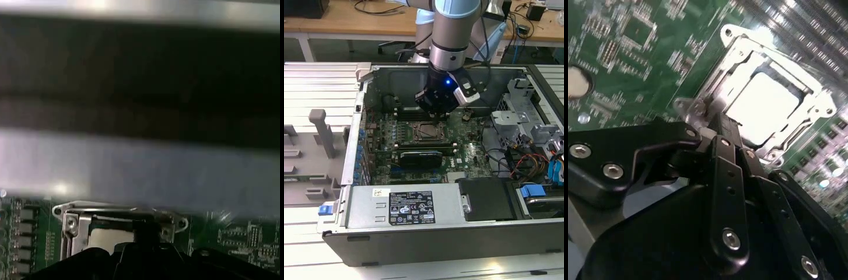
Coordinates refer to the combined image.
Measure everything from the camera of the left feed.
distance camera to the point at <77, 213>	17.2 centimeters.
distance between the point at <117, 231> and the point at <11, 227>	8.5 centimeters.
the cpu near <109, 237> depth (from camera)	16.7 centimeters.
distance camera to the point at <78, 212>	17.2 centimeters.
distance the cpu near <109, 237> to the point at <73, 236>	2.8 centimeters.
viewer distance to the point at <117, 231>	16.8 centimeters.
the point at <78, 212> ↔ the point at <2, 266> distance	7.7 centimeters.
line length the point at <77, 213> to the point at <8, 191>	5.9 centimeters.
